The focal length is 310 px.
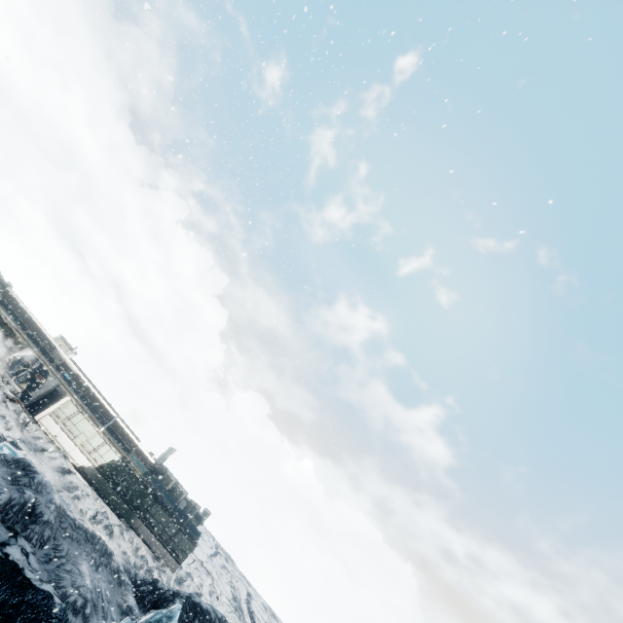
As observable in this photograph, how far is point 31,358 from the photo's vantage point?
1303 inches

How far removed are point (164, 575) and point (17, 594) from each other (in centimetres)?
2307

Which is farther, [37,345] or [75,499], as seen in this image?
[37,345]

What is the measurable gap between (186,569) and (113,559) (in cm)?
2370

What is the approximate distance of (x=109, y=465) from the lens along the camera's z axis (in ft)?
91.1

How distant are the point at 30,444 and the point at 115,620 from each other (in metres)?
15.3

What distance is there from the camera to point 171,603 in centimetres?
1803

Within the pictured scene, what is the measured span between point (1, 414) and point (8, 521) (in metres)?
14.0

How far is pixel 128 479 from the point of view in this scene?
28.2 meters

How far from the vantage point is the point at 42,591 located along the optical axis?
8562mm

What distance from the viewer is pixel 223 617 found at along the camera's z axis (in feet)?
66.5

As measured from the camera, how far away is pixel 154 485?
29047 millimetres

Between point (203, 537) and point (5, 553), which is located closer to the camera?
point (5, 553)

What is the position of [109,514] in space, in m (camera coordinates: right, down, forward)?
(-16.83, 16.91, 25.95)

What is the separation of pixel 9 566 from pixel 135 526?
23.7m

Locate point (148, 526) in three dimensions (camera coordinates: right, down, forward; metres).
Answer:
(-14.75, 19.41, 28.17)

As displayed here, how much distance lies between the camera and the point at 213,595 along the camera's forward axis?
116 feet

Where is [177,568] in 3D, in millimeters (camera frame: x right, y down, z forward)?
(-12266, 23507, 28547)

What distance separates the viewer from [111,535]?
23109 mm

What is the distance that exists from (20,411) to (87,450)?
6490mm

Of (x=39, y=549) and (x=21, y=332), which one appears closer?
(x=39, y=549)

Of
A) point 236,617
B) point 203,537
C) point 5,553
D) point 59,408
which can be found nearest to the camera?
point 5,553

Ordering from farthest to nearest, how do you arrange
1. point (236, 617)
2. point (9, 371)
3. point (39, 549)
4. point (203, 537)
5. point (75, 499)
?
point (203, 537) > point (236, 617) > point (9, 371) > point (75, 499) > point (39, 549)
